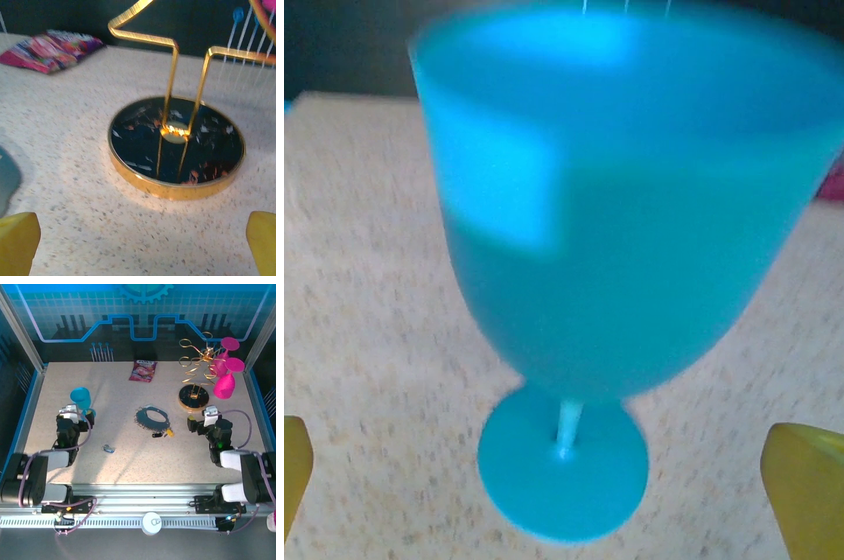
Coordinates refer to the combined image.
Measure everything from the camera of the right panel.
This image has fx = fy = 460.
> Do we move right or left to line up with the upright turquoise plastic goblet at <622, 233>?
Right.
